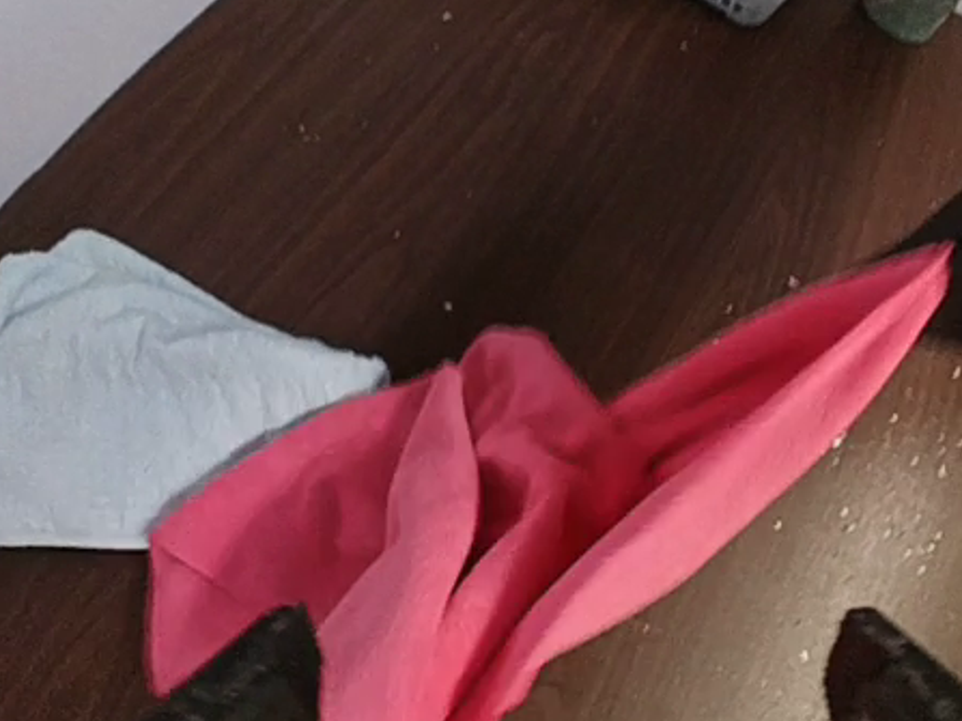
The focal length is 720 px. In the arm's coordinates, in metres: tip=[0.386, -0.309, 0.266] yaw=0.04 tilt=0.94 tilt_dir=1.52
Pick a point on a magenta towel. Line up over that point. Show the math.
Magenta towel: at (431, 608)
Spot straight below the gripper: (506, 650)
Offset right in the picture ≈ -0.028 m
Offset up in the picture ≈ 0.012 m
Picture right, in the arm's axes = (cos(yaw), sin(yaw)) = (cos(0.04), sin(0.04)) = (0.999, 0.040)
Picture up, in the arm's axes = (-sin(yaw), cos(yaw)) = (-0.040, 0.999)
Move = offset right * picture right + offset up * picture up = -0.028 * (0.999, 0.040) + 0.012 * (-0.040, 0.999) = (-0.028, 0.011) m
Target = tip + move = (0.386, -0.309) + (-0.028, 0.011) = (0.358, -0.298) m
Length of the move = sqrt((-0.028)^2 + 0.011^2) = 0.030 m
Lined up before moving (within 0.02 m)? 0.030 >= 0.02, so no
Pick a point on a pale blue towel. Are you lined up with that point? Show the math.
Pale blue towel: at (48, 403)
Spot straight below the gripper: (506, 650)
Offset right in the picture ≈ -0.234 m
Offset up in the picture ≈ 0.087 m
Picture right, in the arm's axes = (cos(yaw), sin(yaw)) = (cos(0.04), sin(0.04)) = (0.999, 0.040)
Picture up, in the arm's axes = (-sin(yaw), cos(yaw)) = (-0.040, 0.999)
Move = offset right * picture right + offset up * picture up = -0.234 * (0.999, 0.040) + 0.087 * (-0.040, 0.999) = (-0.237, 0.078) m
Target = tip + move = (0.386, -0.309) + (-0.237, 0.078) = (0.149, -0.231) m
Length of the move = sqrt((-0.237)^2 + 0.078^2) = 0.250 m
Lined up (within 0.02 m)? 0.250 >= 0.02, so no
